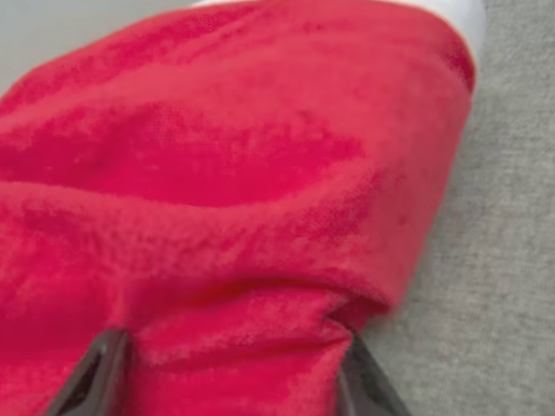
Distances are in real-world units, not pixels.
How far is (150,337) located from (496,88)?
104 millimetres

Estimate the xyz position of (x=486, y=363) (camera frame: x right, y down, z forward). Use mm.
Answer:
(35, 26, 92)

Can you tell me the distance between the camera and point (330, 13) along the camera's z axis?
99mm

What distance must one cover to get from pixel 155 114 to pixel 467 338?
68 millimetres

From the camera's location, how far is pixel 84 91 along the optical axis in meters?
0.107

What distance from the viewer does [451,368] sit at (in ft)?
0.306

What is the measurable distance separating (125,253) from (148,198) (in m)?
0.012

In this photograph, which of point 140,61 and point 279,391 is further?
point 140,61

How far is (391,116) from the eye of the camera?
0.088m

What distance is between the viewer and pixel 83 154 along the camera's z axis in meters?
0.100

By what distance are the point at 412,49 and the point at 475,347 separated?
52 millimetres

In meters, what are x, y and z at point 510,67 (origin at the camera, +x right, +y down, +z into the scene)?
(0.058, -0.035, 0.145)

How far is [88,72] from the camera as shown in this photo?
0.111 metres

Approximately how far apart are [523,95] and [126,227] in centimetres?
10.0

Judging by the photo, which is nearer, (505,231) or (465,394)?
(465,394)

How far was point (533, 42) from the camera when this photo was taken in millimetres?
150

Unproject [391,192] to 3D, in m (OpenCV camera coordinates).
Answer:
(0.018, -0.002, 0.088)

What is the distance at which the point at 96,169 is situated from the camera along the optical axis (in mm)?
100

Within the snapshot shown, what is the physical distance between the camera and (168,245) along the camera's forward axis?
0.291ft

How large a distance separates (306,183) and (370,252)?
0.015m
